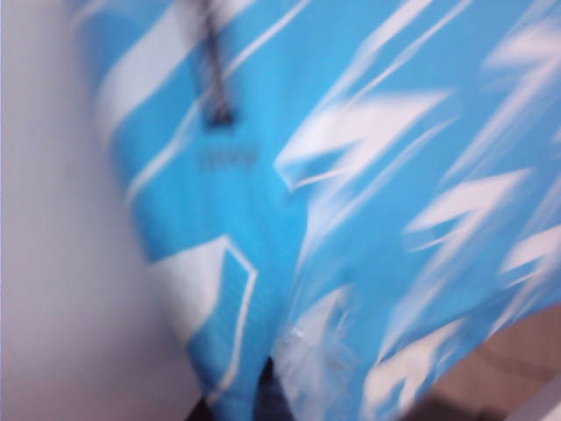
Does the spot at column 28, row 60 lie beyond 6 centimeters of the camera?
Yes
